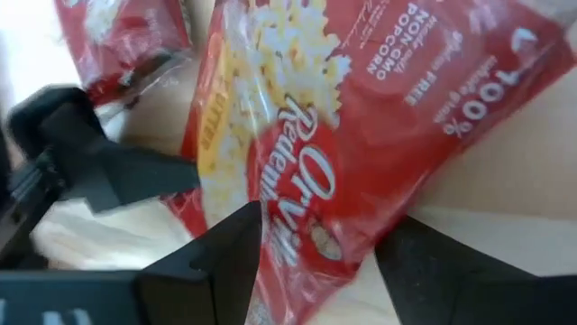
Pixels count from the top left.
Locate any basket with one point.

I'd need a view that shows the basket, and this one doesn't.

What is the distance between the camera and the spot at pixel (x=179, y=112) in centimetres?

Approx. 16.0 cm.

